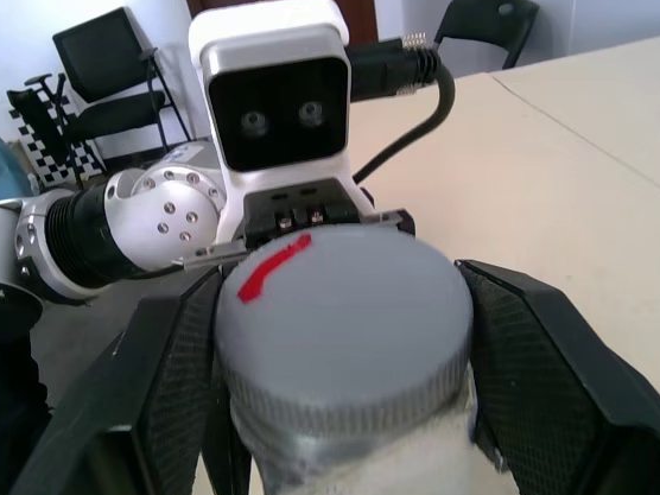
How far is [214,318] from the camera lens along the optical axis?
3.56 inches

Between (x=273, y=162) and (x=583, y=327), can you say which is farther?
(x=273, y=162)

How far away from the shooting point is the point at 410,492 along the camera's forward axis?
0.084 meters

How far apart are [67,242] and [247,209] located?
14.9cm

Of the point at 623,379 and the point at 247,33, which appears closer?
the point at 623,379

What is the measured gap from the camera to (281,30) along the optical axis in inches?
4.88

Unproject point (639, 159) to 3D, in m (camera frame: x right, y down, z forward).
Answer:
(0.267, -0.076, 0.413)

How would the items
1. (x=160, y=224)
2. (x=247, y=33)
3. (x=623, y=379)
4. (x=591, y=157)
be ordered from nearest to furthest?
(x=623, y=379)
(x=247, y=33)
(x=160, y=224)
(x=591, y=157)

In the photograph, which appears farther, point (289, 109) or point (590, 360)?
point (289, 109)

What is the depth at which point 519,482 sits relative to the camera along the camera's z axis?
77 millimetres

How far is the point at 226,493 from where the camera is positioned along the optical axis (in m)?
0.094

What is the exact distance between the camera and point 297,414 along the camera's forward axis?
73 millimetres

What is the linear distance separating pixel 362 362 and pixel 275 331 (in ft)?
0.053

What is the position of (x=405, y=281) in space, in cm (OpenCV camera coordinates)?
(1.4, 0.7, 9.1)

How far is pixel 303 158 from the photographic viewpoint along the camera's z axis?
0.157 metres

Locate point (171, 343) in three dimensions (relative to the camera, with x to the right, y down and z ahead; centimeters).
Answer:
(-2.3, 1.4, 6.7)

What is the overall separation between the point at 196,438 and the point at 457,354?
46mm

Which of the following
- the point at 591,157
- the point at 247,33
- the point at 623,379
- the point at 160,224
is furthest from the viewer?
the point at 591,157

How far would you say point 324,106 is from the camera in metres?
0.140

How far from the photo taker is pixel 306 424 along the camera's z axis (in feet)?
0.241

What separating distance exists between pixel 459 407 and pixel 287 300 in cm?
3.6

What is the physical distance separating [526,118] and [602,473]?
0.517 meters
